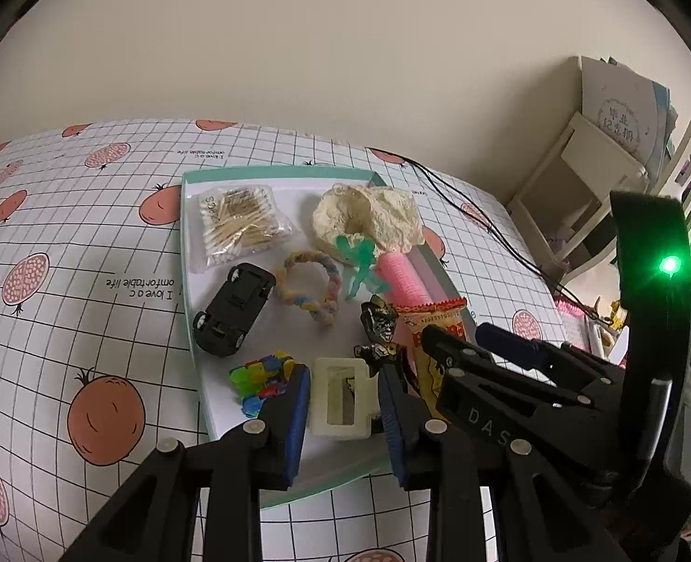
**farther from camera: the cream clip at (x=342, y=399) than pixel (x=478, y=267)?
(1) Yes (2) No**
2

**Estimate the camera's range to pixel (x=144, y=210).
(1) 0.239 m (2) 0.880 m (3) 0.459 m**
1

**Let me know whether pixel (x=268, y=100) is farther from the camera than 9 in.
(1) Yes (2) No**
1

